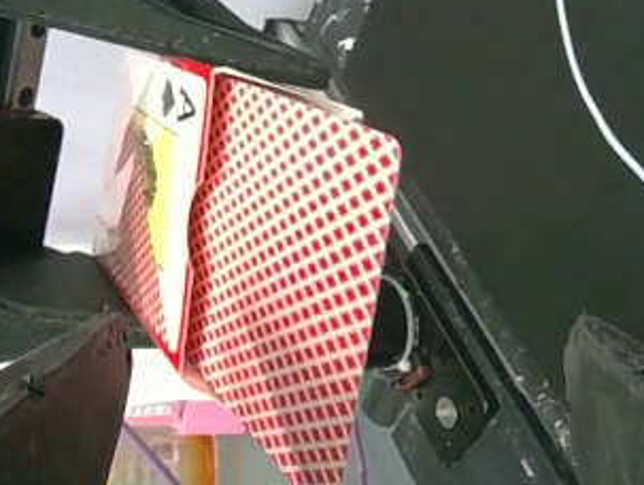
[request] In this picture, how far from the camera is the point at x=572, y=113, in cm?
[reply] Depth: 44.0 cm.
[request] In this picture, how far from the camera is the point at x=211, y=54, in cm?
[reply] Depth: 18.9 cm.
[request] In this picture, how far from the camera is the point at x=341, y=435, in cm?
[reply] Depth: 13.3 cm.
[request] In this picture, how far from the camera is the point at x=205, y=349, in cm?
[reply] Depth: 17.5 cm.
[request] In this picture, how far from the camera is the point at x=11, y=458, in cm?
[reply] Depth: 9.9 cm.
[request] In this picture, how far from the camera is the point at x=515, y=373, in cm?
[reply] Depth: 50.0 cm.
